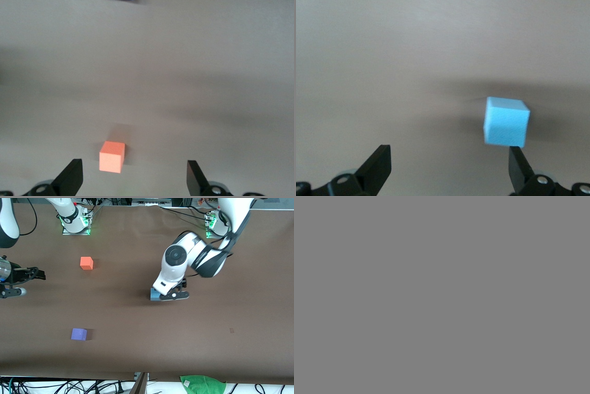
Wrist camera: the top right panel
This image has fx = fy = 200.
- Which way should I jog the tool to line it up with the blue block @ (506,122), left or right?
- The answer is right.
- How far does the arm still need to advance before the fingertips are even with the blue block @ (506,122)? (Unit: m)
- Around 0.126 meters to go.
